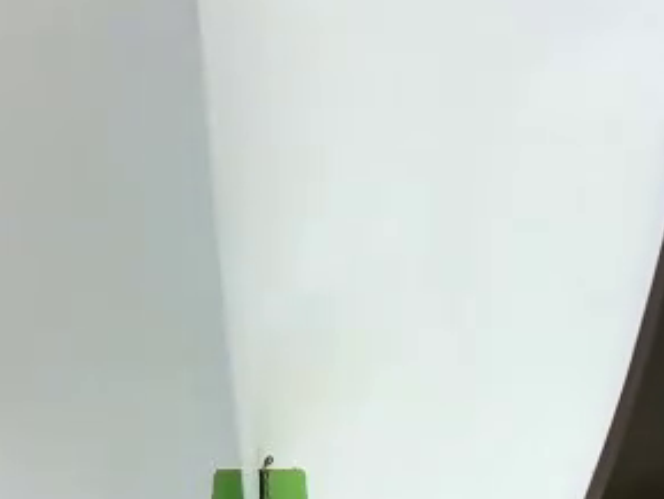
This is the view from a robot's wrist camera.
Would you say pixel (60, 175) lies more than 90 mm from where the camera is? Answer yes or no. Yes.
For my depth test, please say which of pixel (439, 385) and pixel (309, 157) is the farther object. Pixel (439, 385).
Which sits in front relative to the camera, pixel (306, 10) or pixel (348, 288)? Pixel (306, 10).
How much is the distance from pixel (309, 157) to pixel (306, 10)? 34 mm.
